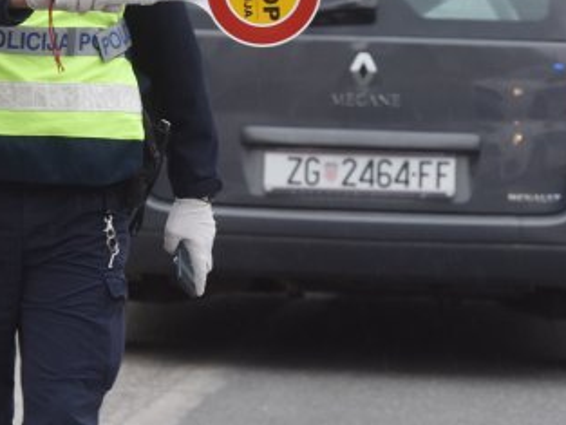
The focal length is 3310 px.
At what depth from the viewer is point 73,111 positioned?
5.34 meters

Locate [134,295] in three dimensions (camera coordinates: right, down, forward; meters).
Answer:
(-0.42, 0.24, 9.37)

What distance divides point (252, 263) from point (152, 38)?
3.55 m

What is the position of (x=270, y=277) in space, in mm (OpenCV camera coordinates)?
(-35, 179, 9076)

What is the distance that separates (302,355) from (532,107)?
1.08 m

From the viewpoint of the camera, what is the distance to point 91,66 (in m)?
5.37

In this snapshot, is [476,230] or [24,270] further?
[476,230]

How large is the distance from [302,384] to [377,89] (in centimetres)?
83

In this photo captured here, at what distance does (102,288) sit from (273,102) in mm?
3671

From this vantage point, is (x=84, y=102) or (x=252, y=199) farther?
(x=252, y=199)

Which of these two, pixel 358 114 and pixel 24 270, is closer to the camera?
pixel 24 270

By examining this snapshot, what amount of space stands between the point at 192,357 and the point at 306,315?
0.91 metres

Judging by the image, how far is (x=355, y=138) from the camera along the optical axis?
355 inches

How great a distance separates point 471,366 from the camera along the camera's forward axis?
9.45 metres

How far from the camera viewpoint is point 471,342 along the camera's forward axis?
9.85m

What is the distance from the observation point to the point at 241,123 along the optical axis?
9027 mm

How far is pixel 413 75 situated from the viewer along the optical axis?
8992 millimetres

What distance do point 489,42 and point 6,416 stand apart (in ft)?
12.2

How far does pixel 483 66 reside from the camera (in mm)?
8994

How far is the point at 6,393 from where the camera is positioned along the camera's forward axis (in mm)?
5518

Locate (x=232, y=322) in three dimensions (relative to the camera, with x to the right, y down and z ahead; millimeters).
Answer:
(-154, 336, 10071)
